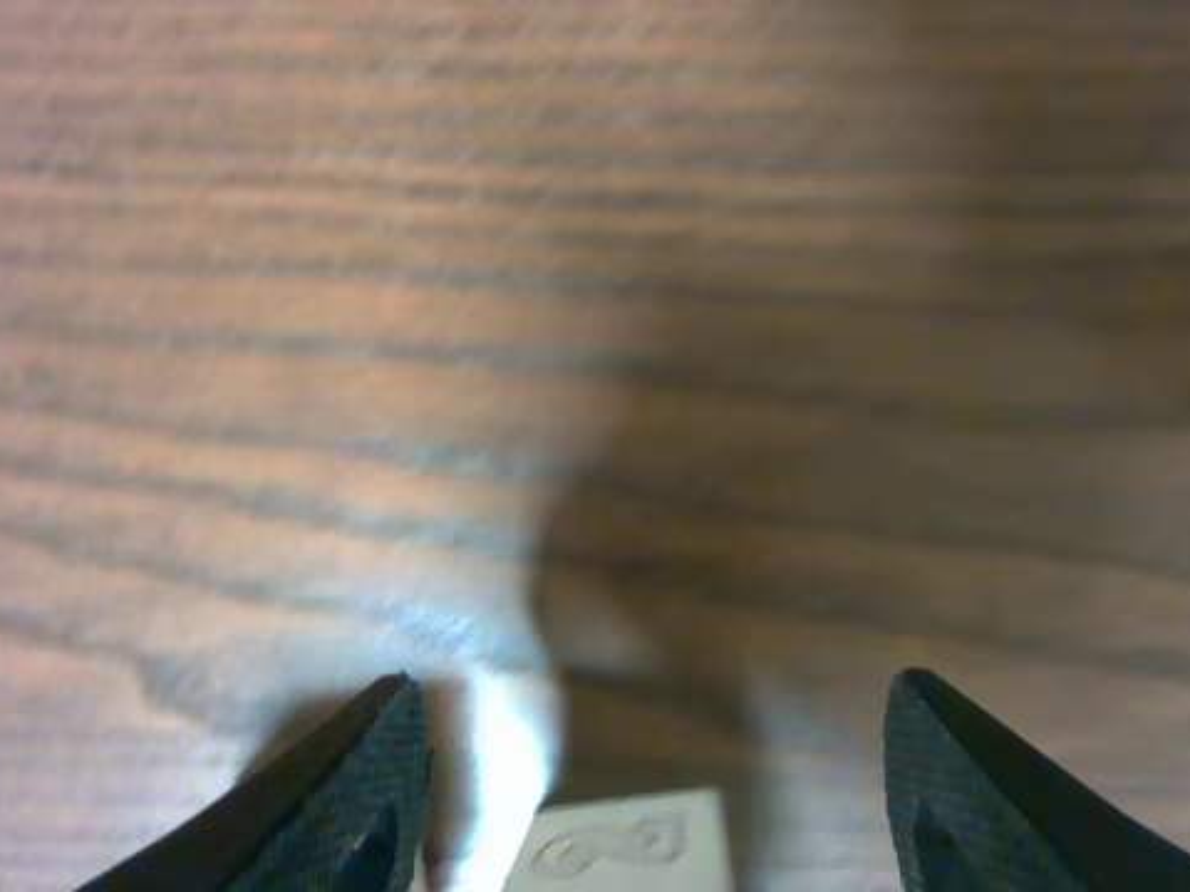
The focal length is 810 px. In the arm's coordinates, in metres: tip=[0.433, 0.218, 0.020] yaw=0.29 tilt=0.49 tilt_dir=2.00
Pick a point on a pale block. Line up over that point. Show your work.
Pale block: pixel (630, 841)
Spot straight below the gripper: (657, 681)
Error right in the image ≈ -0.003 m
Error up in the image ≈ -0.024 m
Image right, in the arm's axes = (cos(yaw), sin(yaw)) = (cos(0.29), sin(0.29)) = (0.958, 0.286)
Image up, in the arm's axes = (-sin(yaw), cos(yaw)) = (-0.286, 0.958)
Move = error right × image right + error up × image up = -0.003 × (0.958, 0.286) + (-0.024) × (-0.286, 0.958) = (0.004, -0.024) m
New position = tip + move = (0.433, 0.218) + (0.004, -0.024) = (0.437, 0.194) m
Length of the move = √(0.004² + (-0.024)²) = 0.024 m
Already lined up (within 0.02 m)? 0.024 ≥ 0.02, so no
